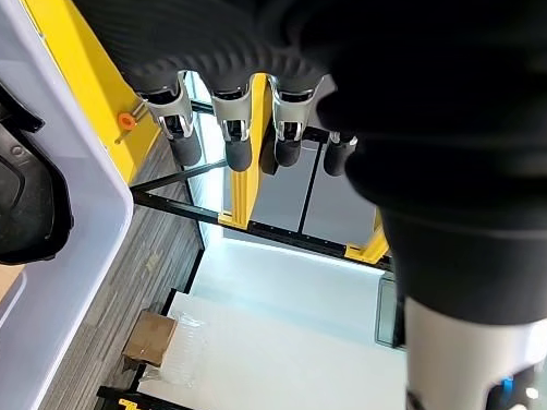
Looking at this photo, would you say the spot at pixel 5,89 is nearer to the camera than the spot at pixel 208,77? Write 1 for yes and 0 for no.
0
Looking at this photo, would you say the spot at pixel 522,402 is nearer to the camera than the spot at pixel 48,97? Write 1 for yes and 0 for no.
1
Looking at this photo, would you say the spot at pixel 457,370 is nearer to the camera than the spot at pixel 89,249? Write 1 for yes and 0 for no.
1
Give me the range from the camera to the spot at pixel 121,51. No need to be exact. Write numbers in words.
Four inches
